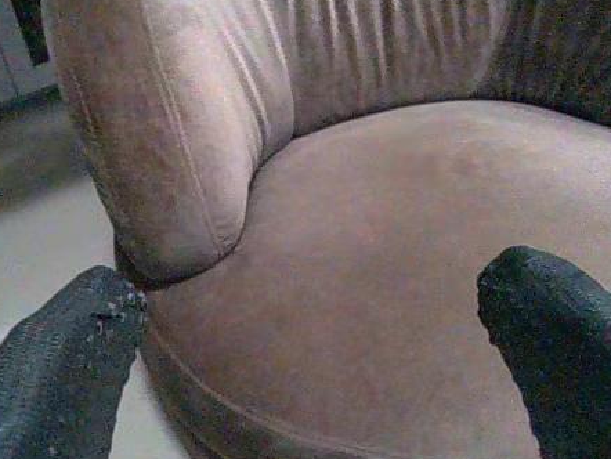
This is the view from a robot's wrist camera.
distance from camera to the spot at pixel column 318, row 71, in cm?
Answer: 77.0 cm
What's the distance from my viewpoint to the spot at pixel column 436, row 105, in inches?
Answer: 34.2 in
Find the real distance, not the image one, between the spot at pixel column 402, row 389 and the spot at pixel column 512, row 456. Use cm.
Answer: 10.4 cm
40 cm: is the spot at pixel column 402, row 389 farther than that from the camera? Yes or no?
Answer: yes
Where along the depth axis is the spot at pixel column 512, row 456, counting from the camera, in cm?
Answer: 48.1 cm
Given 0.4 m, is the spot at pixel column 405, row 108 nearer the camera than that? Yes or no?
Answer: no
